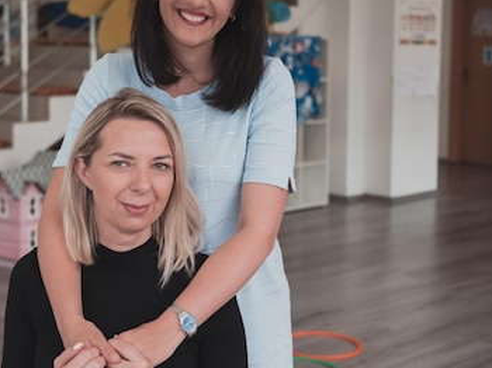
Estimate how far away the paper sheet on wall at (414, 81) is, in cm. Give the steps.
Edges: (395, 79), (438, 79)
True size ≈ 34.8 cm
Apparent size = 438 − 395 = 43 px
Focal length ≈ 950 px
Distance = focal length × true size ÷ apparent size = 950 × 34.8 ÷ 43 = 768.8 cm
